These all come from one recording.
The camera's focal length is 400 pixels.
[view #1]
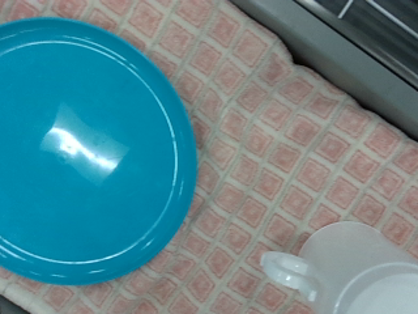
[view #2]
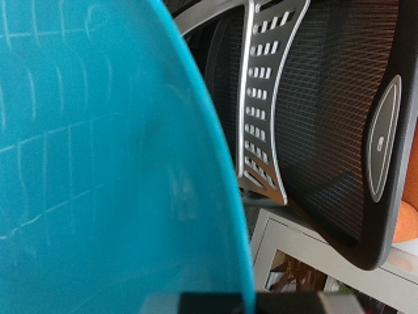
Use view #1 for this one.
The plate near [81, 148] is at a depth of 26.7cm.
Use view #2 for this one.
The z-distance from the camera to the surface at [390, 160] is 53.6cm.
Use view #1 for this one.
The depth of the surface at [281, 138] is 26.6cm.
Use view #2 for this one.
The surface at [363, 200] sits 60.5cm from the camera.
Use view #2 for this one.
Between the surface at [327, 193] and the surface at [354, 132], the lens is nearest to the surface at [354, 132].
